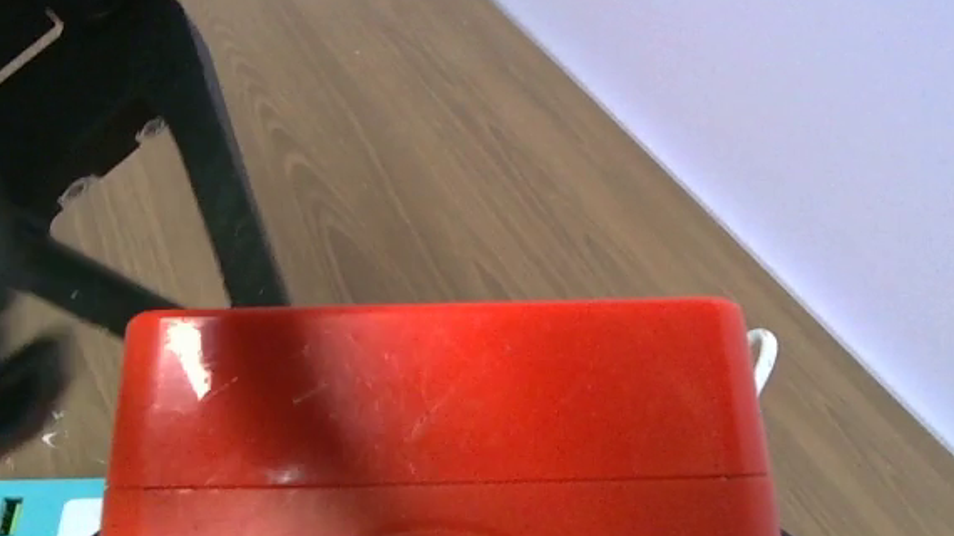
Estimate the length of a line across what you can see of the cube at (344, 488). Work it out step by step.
Real size ≈ 5.6 cm
Edge pixels: (107, 488), (772, 488)
Size in pixels = 772 − 107 = 665 px
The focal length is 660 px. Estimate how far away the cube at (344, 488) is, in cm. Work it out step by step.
Distance = focal length × real size ÷ size in pixels = 660 × 5.6 ÷ 665 = 5.6 cm
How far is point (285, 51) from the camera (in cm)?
49.6
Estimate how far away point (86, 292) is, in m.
0.123
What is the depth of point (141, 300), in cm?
12.9
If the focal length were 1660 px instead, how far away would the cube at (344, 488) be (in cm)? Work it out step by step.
Distance = focal length × real size ÷ size in pixels = 1660 × 5.6 ÷ 665 = 14.0 cm
